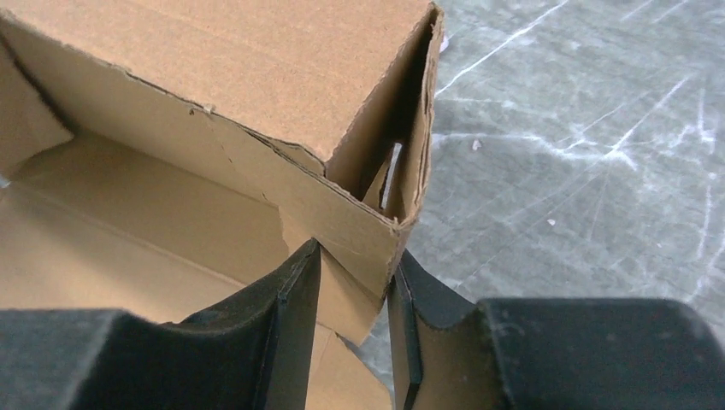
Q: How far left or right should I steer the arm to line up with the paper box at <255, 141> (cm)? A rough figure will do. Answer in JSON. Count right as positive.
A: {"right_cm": -3}
